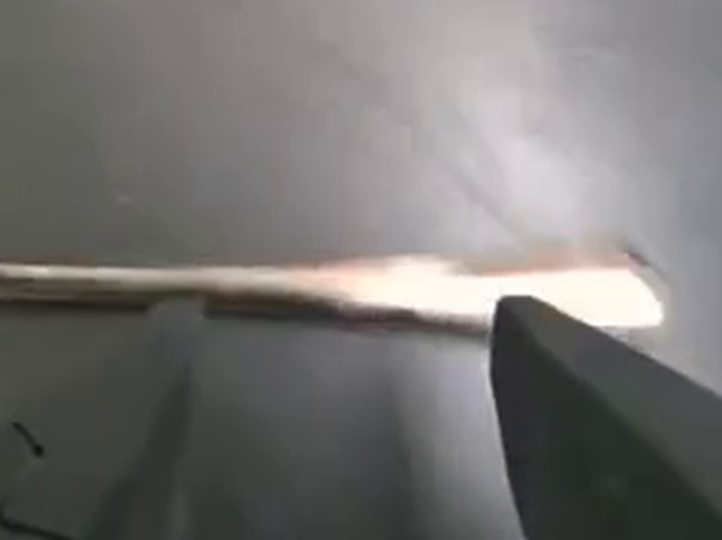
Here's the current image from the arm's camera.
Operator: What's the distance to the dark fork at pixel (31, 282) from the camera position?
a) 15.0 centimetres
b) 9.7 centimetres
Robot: a
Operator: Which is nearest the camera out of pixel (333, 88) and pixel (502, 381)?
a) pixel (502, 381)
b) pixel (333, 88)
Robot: a
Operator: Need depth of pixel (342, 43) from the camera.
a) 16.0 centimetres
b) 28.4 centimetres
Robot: a
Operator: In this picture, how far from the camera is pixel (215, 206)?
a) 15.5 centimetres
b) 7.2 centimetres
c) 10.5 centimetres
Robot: a
